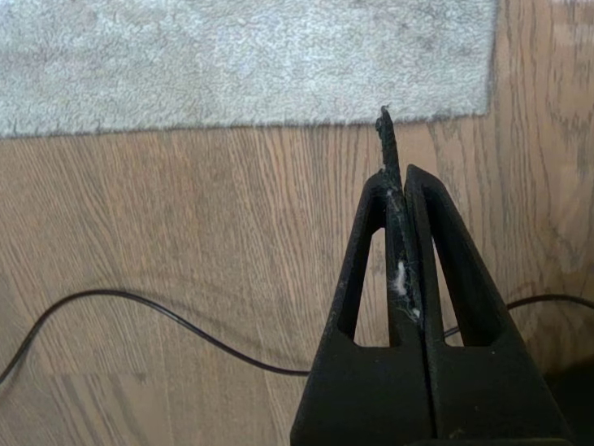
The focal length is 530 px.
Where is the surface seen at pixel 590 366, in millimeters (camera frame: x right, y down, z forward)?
(318, 156, 541)

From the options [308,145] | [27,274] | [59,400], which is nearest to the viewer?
[308,145]

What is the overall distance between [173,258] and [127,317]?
9.3 cm

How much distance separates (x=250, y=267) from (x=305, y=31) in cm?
23.6

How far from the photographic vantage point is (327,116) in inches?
17.39

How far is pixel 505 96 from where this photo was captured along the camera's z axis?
0.435 m

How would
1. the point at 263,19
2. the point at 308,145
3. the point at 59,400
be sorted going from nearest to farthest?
the point at 263,19 → the point at 308,145 → the point at 59,400

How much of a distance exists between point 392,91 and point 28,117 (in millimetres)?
319

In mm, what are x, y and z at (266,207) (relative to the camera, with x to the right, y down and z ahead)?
(-26, -15, 508)

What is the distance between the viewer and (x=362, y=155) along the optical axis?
0.475 metres

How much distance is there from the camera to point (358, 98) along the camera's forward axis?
432mm

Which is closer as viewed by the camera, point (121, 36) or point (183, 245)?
point (121, 36)

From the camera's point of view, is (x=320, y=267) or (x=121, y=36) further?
(x=320, y=267)

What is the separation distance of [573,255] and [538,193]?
0.079 metres

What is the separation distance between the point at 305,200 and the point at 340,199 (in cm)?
3.2

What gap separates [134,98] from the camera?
0.468 metres

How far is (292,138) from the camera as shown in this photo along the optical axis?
475 millimetres

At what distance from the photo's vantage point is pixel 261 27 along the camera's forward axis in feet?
1.398

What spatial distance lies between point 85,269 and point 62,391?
0.574 ft

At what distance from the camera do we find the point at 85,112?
0.481 metres

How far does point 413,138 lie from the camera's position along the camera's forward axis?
46.3cm

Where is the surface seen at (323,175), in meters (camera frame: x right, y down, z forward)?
(0.026, -0.043, 0.488)
